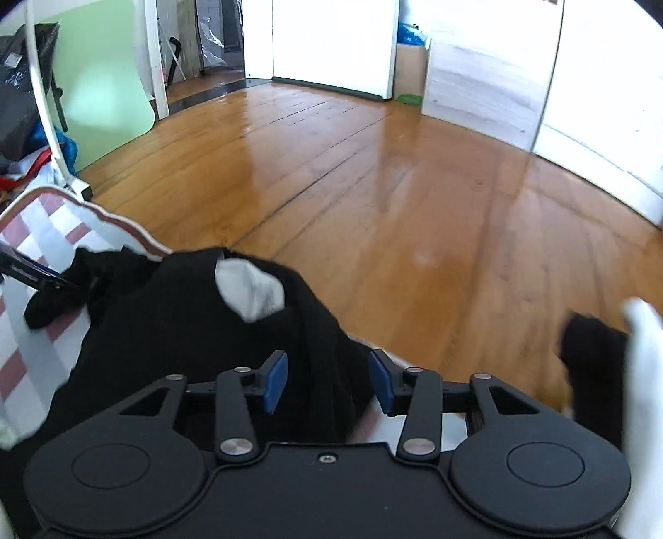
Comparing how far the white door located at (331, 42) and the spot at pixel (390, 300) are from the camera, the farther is the white door located at (331, 42).
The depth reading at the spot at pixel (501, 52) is 70.5cm.
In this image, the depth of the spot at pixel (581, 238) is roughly 50.7cm.
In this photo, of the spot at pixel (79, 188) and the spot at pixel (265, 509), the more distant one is the spot at pixel (79, 188).
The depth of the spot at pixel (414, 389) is 8.0cm.
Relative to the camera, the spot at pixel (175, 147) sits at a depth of 73.6cm.
